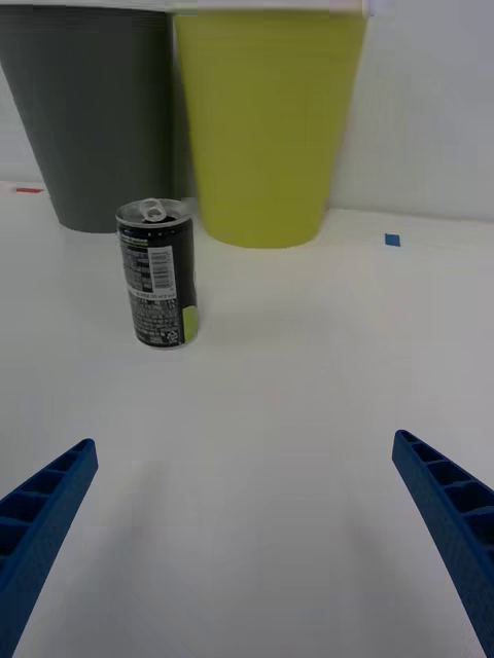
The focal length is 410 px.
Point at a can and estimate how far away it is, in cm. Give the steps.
Pixel: (156, 272)
Opposite edges: (153, 198), (161, 348)
Size in pixels = sqrt((161 - 153)**2 + (348 - 198)**2) = 150 px
True size ~ 11.1 cm
Depth = focal length * true size / size in pixels = 410 * 11.1 / 150 = 30.3 cm
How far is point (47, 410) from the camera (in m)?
0.262
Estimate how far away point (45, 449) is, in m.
0.238
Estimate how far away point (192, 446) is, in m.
0.242
